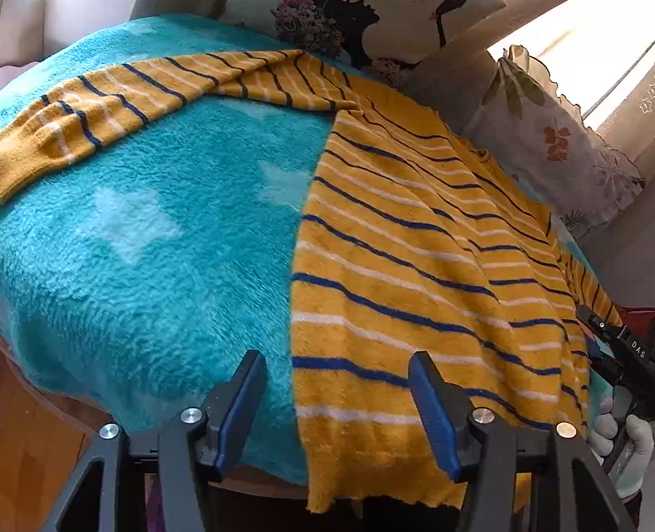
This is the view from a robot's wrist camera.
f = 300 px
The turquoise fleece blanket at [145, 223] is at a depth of 0.132 metres.
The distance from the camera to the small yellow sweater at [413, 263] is 0.190 metres.
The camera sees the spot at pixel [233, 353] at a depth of 0.119 metres.
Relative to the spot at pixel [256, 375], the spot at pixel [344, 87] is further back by 0.232 metres.
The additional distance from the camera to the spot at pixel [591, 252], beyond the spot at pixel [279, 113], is 0.355 metres.
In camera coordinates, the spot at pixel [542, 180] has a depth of 0.478 metres.
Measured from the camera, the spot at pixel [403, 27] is 0.317 metres away.
